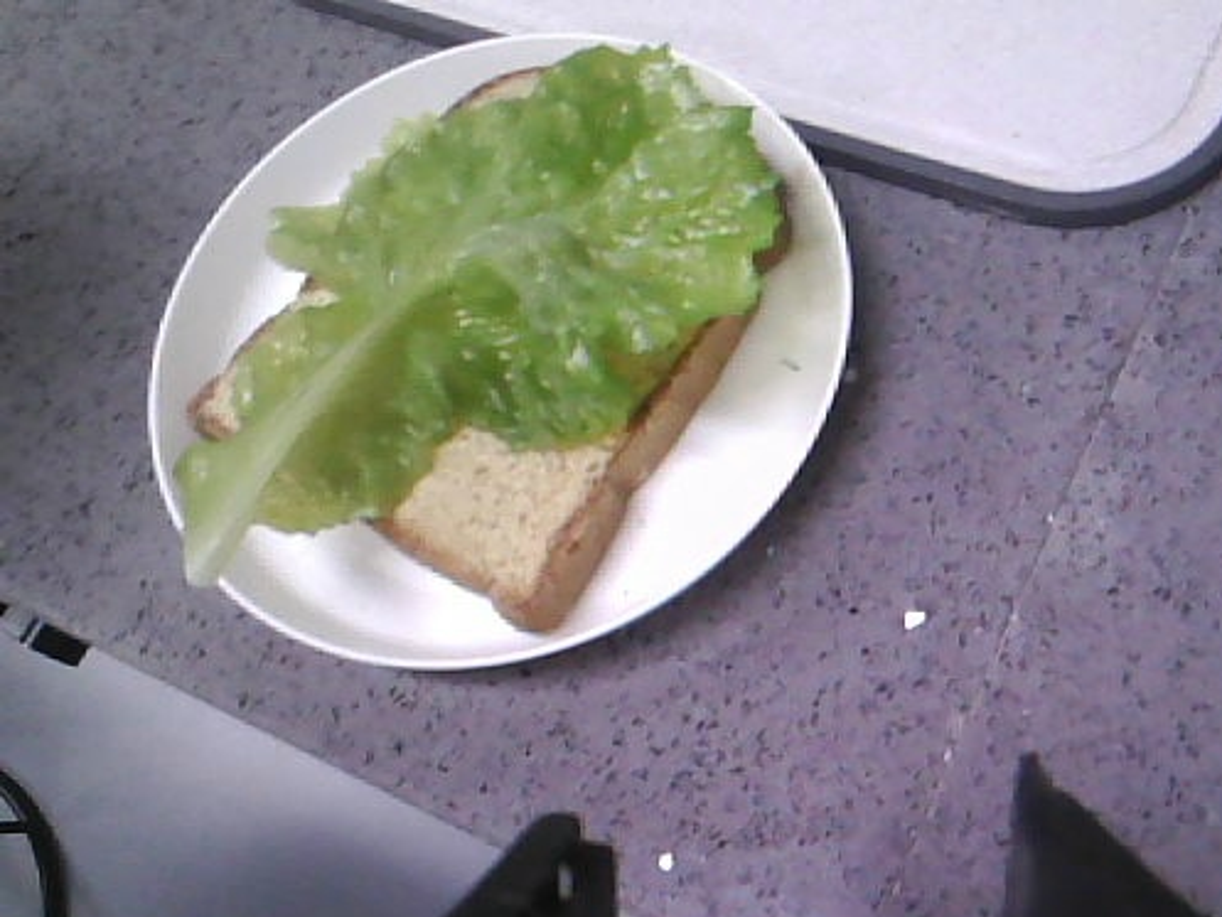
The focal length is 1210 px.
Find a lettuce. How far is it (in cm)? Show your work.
Position in the image: (517, 269)
Edges: (236, 389), (771, 171)
Apparent size = √((771 - 236)² + (389 - 171)²) = 578 px
True size ≈ 14.0 cm
Distance = focal length · true size / apparent size = 1210 · 14.0 / 578 = 29.3 cm
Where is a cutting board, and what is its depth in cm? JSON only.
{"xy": [1063, 111], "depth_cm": 32.1}
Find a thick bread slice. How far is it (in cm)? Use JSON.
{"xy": [500, 517], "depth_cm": 28.7}
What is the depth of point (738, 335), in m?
0.310
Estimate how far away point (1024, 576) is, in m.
0.284
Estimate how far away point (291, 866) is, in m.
1.229
